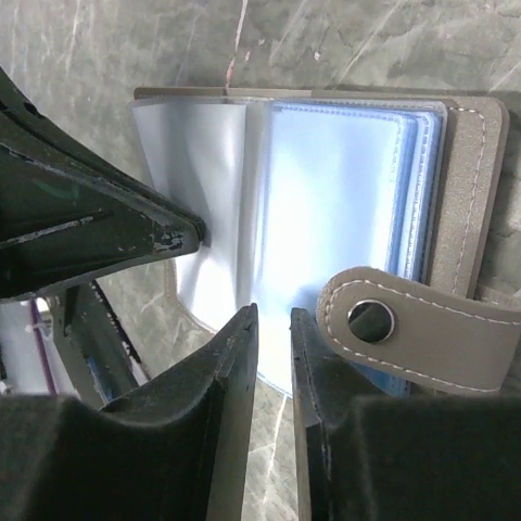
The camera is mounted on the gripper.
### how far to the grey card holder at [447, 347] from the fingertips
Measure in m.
Approximately 0.061 m

